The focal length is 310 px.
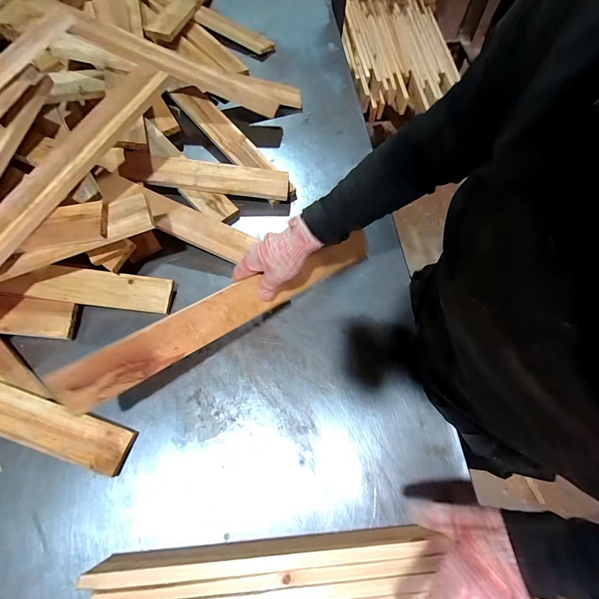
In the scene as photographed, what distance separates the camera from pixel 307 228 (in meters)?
0.420

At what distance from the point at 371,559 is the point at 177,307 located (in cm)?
45.6

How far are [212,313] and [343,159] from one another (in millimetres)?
477

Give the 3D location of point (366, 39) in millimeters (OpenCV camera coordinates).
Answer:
(245, -951, 1125)

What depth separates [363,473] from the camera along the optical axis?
44.8cm

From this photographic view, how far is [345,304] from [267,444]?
25.9cm

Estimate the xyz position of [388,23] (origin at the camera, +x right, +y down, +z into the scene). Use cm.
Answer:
(36.1, -111.5, 124.6)

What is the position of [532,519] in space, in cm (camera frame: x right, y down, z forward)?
(22.6, 21.3, 29.9)

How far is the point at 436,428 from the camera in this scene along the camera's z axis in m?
0.468

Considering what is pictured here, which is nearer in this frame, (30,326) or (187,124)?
(30,326)

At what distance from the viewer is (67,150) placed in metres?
0.471

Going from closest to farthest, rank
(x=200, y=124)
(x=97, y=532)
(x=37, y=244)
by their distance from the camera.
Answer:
(x=97, y=532) → (x=37, y=244) → (x=200, y=124)

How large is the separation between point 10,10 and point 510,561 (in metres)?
1.136

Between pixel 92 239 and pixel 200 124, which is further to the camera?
pixel 200 124

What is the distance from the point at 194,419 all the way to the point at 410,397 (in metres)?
0.336

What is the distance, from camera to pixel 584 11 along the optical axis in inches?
5.58

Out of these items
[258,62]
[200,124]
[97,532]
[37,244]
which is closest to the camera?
[97,532]

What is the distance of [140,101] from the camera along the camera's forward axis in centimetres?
49.9

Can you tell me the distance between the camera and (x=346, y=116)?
0.759 m

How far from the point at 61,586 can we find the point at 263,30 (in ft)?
4.003

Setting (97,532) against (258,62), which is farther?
(258,62)

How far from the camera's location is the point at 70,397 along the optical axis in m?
0.365

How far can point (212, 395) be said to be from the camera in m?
0.483
